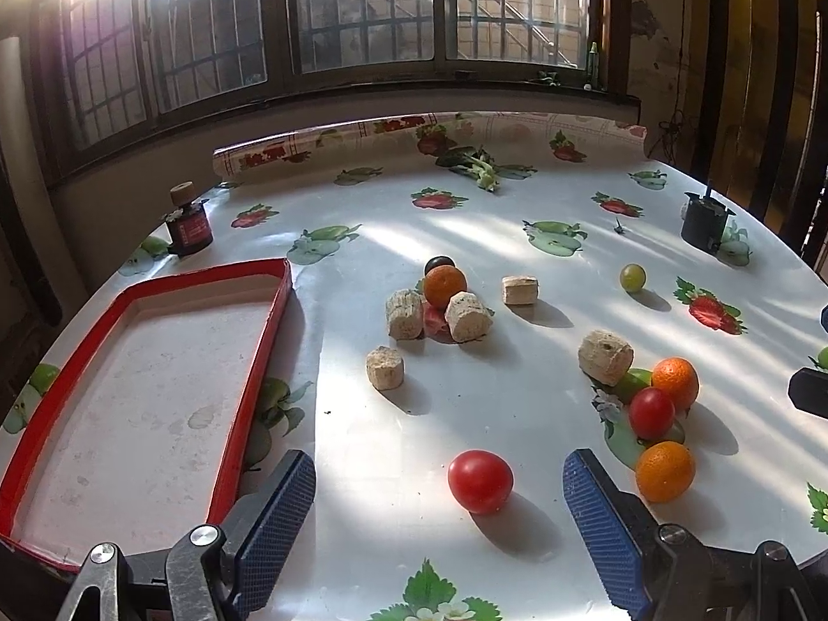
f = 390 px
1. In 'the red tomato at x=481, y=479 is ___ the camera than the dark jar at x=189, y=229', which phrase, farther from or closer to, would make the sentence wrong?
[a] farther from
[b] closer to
[a]
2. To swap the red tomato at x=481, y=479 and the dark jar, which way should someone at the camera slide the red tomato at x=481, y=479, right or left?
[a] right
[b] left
[b]
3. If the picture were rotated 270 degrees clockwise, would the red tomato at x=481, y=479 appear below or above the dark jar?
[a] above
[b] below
[a]
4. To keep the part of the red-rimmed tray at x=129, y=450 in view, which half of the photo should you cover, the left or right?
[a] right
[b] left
[a]
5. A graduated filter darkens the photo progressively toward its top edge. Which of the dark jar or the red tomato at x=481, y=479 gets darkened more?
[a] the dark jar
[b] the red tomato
[a]
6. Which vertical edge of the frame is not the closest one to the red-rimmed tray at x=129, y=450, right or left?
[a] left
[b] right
[b]
